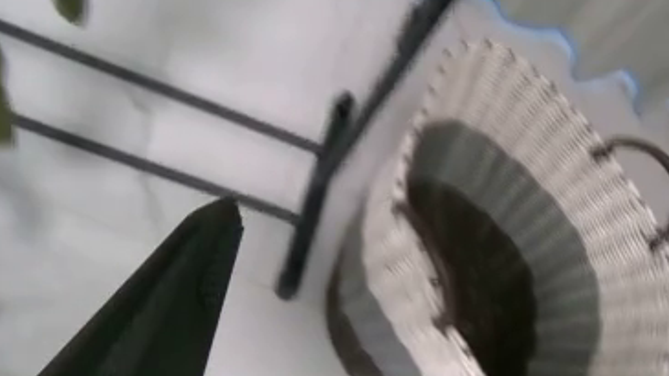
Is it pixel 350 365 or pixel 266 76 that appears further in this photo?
pixel 266 76

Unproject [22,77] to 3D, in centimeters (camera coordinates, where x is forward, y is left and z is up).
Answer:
(103.2, 49.1, 17.3)

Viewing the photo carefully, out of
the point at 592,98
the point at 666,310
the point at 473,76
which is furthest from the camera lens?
the point at 592,98

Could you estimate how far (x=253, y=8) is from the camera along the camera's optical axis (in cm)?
118.7

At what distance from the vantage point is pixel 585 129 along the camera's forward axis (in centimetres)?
71.3

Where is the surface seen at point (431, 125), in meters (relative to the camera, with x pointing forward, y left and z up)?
(0.835, -0.138, 0.087)

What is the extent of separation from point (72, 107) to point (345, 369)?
61.8 centimetres

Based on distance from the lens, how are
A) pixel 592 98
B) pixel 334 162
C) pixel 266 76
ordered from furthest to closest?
1. pixel 592 98
2. pixel 266 76
3. pixel 334 162

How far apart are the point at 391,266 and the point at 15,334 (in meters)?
0.587

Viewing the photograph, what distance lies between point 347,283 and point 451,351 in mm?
256

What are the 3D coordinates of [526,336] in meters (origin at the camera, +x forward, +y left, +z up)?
(0.914, -0.310, -0.240)

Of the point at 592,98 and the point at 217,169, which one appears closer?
the point at 217,169

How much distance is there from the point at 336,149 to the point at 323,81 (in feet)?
0.961

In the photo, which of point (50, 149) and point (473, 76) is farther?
point (50, 149)

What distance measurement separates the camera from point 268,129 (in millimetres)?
1096

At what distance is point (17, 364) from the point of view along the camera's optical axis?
88.6 centimetres

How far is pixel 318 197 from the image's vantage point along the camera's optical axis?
1048 millimetres

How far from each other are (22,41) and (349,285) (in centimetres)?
68.1

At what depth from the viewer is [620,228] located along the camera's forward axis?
72.8cm

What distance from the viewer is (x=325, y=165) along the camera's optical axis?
974mm

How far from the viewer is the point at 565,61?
136.5 cm

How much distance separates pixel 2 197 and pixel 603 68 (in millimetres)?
1225

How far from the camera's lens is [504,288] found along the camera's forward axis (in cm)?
96.4
